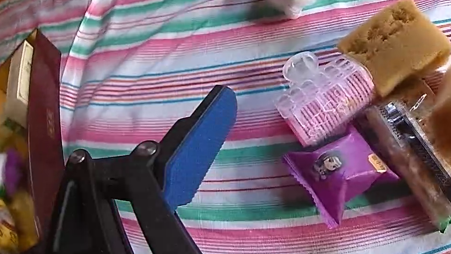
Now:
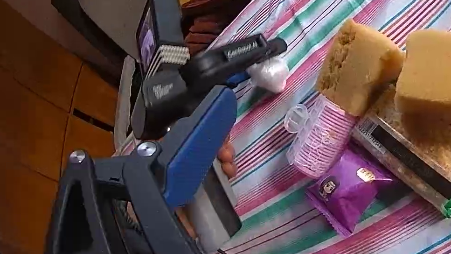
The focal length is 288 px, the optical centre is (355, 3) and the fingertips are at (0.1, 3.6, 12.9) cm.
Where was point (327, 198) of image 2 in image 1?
[324, 175]
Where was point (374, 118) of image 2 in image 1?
[400, 107]
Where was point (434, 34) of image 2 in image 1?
out of view
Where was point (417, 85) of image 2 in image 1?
out of view
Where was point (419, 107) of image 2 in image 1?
out of view
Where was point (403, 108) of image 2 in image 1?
[439, 108]
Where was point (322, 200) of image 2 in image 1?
[310, 173]
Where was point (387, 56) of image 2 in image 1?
[443, 53]
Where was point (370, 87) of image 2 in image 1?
[409, 73]
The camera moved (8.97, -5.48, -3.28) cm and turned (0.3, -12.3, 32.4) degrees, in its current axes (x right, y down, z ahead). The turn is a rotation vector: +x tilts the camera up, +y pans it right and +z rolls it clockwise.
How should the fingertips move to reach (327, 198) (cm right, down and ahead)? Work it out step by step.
Same point in image 1: (324, 175)
Lens distortion: too large to triangulate
Estimated depth ≈ 17.5 cm
Right of the camera ≈ -2.1 cm
Down from the camera ≈ 14.3 cm
From the fingertips = (right, down, depth) - fingertips = (-2.1, 14.3, 17.5) - (0.1, 3.6, 12.9) = (-2.2, 10.7, 4.6) cm
Between the fingers? no
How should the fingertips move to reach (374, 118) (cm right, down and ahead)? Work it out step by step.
Same point in image 1: (400, 107)
Lens distortion: small
With the camera's turn undone = (400, 107) rotated by (-0.3, 12.3, -32.4) degrees = (518, 55)
Parallax in x = 518 - 374 = 144 px
Pixels from centre = 518 - 355 = 163 px
Depth = (focal length · move right - pixels from centre · move ahead) / parallax = (288 · 8.97 - 163 · (-3.28)) / 144 = (2583.36 - (-534.64)) / 144 = 3118 / 144 = 21.7 cm
Right of the camera ≈ 1.5 cm
Down from the camera ≈ 9.2 cm
From the fingertips = (right, down, depth) - fingertips = (1.5, 9.2, 21.7) - (0.1, 3.6, 12.9) = (1.4, 5.6, 8.8) cm
Between the fingers? no
